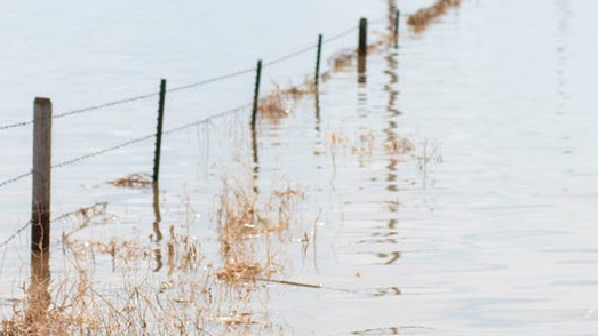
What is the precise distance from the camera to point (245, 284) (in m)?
10.4

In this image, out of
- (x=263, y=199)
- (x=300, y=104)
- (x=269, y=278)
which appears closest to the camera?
(x=269, y=278)

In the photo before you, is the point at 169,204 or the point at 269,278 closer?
the point at 269,278

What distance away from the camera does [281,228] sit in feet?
40.1

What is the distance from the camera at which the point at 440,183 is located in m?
14.5

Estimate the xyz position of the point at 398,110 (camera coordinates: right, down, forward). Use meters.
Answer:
(1.33, -0.78, 20.03)

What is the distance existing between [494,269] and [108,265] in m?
2.90

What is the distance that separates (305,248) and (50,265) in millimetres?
1970

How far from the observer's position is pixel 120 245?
12.0 metres

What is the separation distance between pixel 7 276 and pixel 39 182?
0.75m

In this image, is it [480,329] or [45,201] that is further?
[45,201]

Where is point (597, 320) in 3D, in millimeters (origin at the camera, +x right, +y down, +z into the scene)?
(1866, 952, 9478)

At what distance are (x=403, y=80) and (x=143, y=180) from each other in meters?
8.84

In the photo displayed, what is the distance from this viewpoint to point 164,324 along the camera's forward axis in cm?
891

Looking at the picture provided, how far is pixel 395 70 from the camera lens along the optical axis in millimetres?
24980

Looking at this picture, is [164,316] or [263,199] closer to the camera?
[164,316]

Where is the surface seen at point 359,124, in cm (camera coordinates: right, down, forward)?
(76, -56, 1884)

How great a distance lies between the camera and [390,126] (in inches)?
730

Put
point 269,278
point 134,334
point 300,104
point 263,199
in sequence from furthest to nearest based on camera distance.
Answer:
point 300,104, point 263,199, point 269,278, point 134,334

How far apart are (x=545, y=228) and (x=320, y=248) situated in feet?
6.54

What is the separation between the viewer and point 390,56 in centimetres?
2719

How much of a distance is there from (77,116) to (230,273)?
10.8 meters

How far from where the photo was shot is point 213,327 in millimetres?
9289
